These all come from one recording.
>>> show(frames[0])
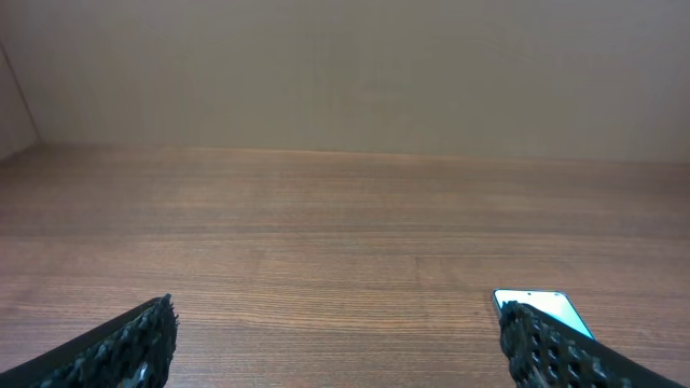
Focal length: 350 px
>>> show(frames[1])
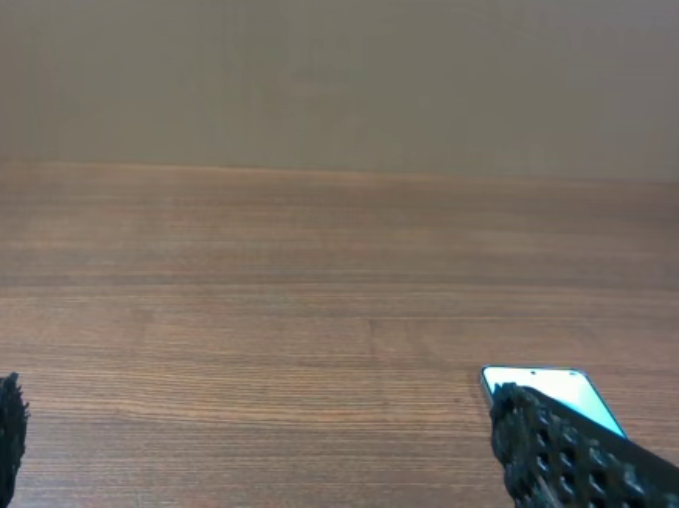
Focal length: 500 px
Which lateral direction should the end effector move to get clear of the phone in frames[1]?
left

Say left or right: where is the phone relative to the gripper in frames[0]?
right

